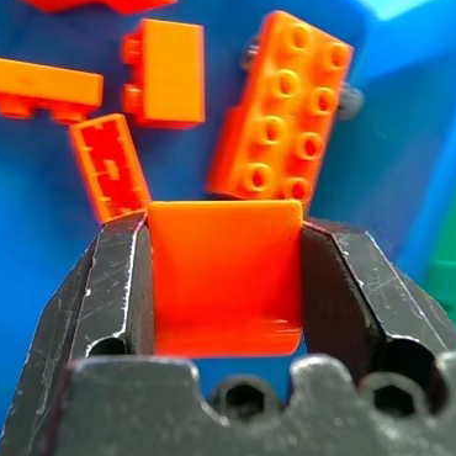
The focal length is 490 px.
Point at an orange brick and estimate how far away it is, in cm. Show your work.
Location: (275, 133)
Opposite edges: (241, 100), (330, 126)
Apparent span = √((330 − 241)² + (126 − 100)²) = 93 px
Physical span ≈ 3.3 cm
Distance from the camera = focal length × physical span / apparent span = 490 × 3.3 / 93 = 17.4 cm
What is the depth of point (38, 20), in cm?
15.4
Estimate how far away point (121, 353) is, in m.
0.062
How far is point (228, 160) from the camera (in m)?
0.163
